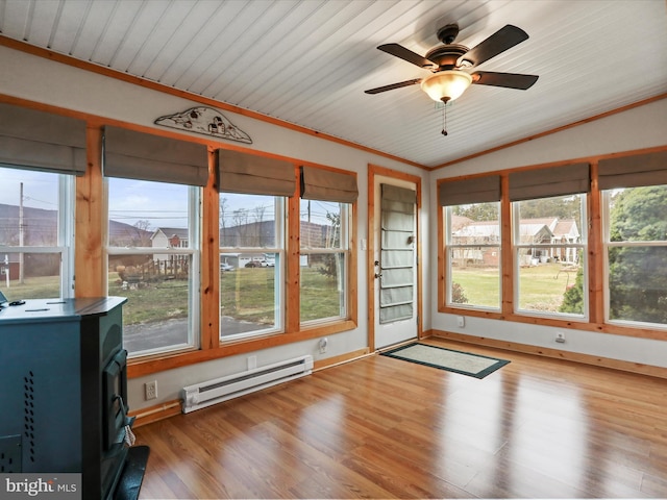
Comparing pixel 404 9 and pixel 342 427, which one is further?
pixel 342 427

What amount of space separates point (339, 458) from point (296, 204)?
232 centimetres

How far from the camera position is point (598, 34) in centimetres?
263

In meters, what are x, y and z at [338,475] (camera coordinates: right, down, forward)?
(0.03, 1.25, 2.06)

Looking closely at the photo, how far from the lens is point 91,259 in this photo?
2527 millimetres

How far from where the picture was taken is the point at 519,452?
2295mm

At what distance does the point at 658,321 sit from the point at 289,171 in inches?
158

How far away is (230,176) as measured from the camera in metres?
3.17

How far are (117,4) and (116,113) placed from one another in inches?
32.6

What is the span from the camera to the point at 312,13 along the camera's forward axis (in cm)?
215

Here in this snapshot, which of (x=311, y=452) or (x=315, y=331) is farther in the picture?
(x=315, y=331)

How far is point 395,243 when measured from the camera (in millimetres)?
4891

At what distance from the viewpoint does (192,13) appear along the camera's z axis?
6.82 ft

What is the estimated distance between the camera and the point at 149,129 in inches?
110

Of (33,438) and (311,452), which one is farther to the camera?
(311,452)

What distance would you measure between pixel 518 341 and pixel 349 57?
3.88 m

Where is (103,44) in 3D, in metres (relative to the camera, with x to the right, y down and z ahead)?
(-1.43, -1.28, 2.31)

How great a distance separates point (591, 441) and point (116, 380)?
9.49ft

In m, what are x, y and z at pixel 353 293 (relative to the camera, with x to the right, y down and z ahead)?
(0.23, 0.50, 4.30)

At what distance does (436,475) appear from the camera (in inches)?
81.4

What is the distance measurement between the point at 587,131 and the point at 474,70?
2068 millimetres

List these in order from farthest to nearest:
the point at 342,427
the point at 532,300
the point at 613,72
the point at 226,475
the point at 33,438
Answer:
1. the point at 532,300
2. the point at 613,72
3. the point at 342,427
4. the point at 226,475
5. the point at 33,438

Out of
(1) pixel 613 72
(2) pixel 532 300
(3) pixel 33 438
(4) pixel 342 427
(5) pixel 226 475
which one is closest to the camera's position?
(3) pixel 33 438
